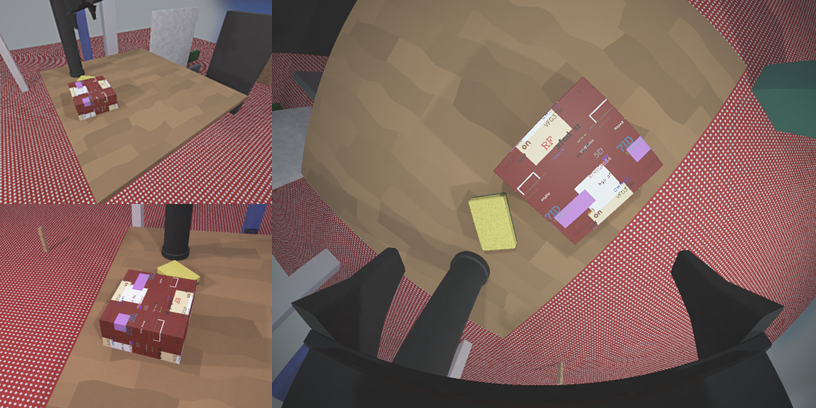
Input: distance from camera to the sponge seen at (493, 222)? Report lengths in cm. Number only.
Output: 42.2
Input: What's the depth to the box seen at (579, 162)? Report lengths in cm. Number only.
Output: 31.6
Input: Tell me the depth offset from the surface at (431, 117) to the surface at (573, 266). Report lengths in cm. Number only.
Output: 8.9
